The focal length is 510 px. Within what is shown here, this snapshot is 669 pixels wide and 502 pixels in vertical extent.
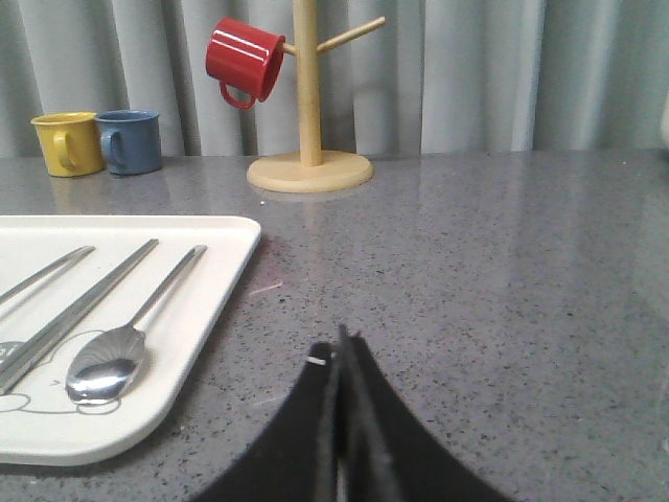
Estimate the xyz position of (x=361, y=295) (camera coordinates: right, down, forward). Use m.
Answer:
(0.020, 0.038, 0.342)

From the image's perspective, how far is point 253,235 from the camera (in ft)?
1.392

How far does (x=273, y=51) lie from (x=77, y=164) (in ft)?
0.938

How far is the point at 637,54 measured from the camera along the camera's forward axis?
646 millimetres

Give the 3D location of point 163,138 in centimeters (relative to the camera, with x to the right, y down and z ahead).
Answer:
(-23.1, -13.8, 71.3)

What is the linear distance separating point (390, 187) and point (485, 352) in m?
0.304

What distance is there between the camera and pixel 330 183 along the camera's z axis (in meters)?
0.558

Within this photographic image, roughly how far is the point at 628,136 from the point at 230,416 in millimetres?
660

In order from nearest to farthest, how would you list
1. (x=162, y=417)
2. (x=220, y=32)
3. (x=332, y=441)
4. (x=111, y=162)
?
(x=332, y=441) → (x=162, y=417) → (x=220, y=32) → (x=111, y=162)

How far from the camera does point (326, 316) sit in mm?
319

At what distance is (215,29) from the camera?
543 millimetres

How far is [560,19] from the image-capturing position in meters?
0.636

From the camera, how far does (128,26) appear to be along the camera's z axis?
657mm

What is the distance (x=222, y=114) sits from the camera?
0.703m

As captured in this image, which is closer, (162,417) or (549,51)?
(162,417)

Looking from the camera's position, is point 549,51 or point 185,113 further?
point 185,113

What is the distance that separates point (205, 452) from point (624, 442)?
178 millimetres

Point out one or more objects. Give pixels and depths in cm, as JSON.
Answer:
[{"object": "tray", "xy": [214, 303], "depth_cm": 31.1}, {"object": "spoon", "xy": [118, 352], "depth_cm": 27.1}]
